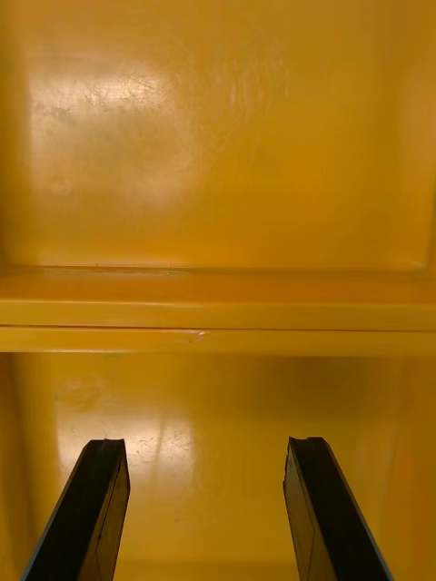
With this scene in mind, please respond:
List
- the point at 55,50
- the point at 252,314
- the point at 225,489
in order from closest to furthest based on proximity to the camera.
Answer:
1. the point at 252,314
2. the point at 55,50
3. the point at 225,489

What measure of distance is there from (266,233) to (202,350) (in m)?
0.096

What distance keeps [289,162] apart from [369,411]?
0.652 ft

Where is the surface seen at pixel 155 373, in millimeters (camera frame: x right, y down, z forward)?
(-41, 70, 271)

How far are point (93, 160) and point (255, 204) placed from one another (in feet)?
0.368

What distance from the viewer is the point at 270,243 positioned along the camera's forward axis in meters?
0.248

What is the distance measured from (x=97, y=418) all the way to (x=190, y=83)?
252mm

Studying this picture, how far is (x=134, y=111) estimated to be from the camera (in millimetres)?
228

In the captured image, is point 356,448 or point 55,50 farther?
point 356,448

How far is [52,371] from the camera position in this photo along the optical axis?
0.271m

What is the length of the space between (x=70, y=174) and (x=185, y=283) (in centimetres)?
10.8

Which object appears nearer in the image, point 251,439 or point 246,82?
point 246,82

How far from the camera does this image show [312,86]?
224 millimetres

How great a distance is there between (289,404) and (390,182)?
0.176 m

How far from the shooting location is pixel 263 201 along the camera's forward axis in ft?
0.791

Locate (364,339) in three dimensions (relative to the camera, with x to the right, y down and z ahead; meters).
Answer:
(0.085, 0.032, 0.195)

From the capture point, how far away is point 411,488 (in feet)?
0.895

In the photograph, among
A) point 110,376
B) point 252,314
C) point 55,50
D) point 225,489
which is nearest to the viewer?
point 252,314

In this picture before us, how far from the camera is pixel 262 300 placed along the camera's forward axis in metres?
0.195

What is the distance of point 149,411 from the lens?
0.278 m

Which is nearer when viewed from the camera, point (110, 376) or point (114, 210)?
point (114, 210)

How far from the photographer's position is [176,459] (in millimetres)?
288

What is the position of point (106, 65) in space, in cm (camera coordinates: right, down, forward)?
(-6.5, -13.6, 22.2)
